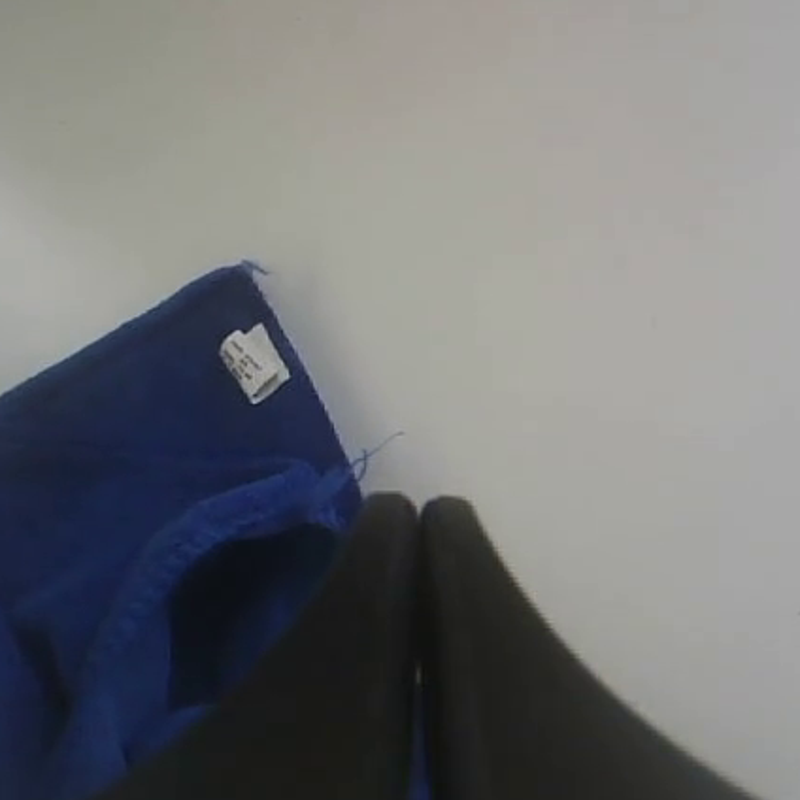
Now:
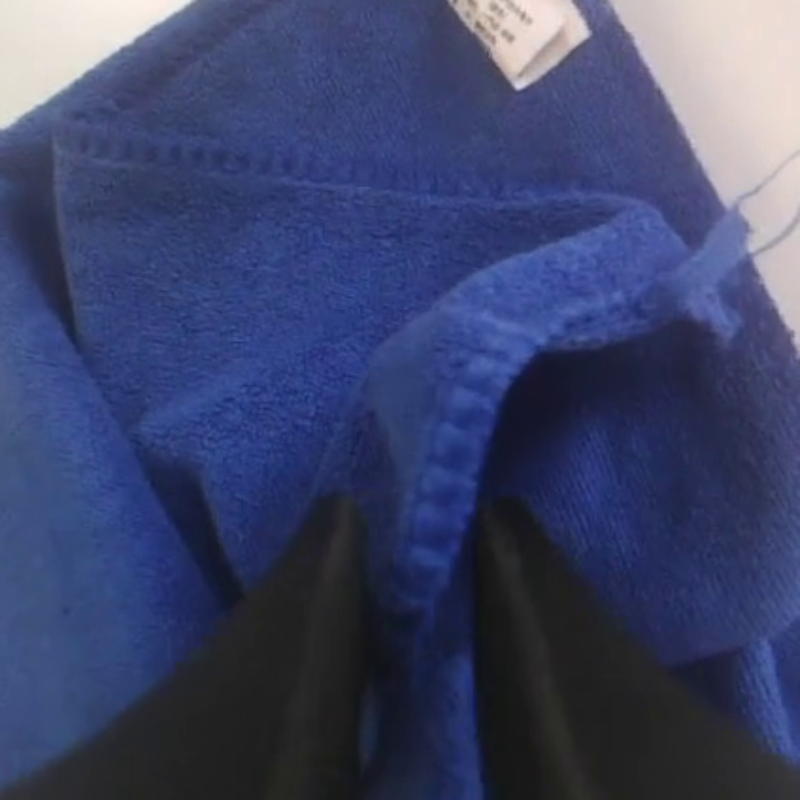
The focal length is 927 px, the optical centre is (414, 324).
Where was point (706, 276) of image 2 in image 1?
[323, 497]
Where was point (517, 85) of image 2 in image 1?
[253, 401]
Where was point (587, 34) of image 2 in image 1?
[289, 377]
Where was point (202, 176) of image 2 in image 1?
[70, 453]
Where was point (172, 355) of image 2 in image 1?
[40, 561]
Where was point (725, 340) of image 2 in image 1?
[336, 533]
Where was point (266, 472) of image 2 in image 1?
[91, 626]
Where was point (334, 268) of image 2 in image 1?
[144, 505]
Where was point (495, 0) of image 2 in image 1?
[243, 358]
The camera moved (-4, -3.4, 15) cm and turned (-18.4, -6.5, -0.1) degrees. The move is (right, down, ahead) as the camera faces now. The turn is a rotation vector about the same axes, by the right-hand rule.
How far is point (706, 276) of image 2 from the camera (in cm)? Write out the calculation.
Same point in image 1: (323, 497)
Lens distortion: small
Corrected for the turn = (323, 497) rotated by (18.4, 6.5, 0.1) degrees = (430, 196)
Disparity in x = 430 - 706 = -276 px
Pixels from centre = 430 - 414 = 16 px
Depth = (focal length · move right - pixels from centre · move ahead) / disparity = (927 · (-4) - 16 · 15) / (-276) = (-3708 - 240) / (-276) = -3948 / (-276) = 14.3 cm
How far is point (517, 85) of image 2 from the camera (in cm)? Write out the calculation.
Same point in image 1: (253, 401)
Lens distortion: small
Corrected for the turn = (253, 401) rotated by (18.4, 6.5, 0.1) degrees = (358, 99)
Disparity in x = 358 - 517 = -159 px
Pixels from centre = 358 - 414 = -56 px
Depth = (focal length · move right - pixels from centre · move ahead) / disparity = (927 · (-4) - (-56) · 15) / (-159) = (-3708 - (-840)) / (-159) = -2868 / (-159) = 18.0 cm
